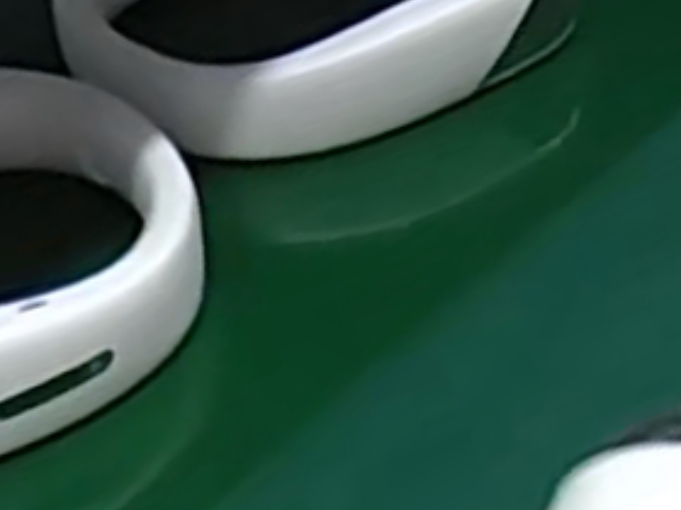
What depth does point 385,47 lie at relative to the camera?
0.67m

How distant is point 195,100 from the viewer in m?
0.70

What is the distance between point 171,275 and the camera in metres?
0.58

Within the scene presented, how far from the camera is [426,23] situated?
0.68 m

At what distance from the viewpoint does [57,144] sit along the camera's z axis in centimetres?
64.8

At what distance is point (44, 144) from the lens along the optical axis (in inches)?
25.53

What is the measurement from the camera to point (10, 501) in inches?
22.16

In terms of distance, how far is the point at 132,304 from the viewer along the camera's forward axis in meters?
0.56

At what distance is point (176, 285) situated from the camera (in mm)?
582
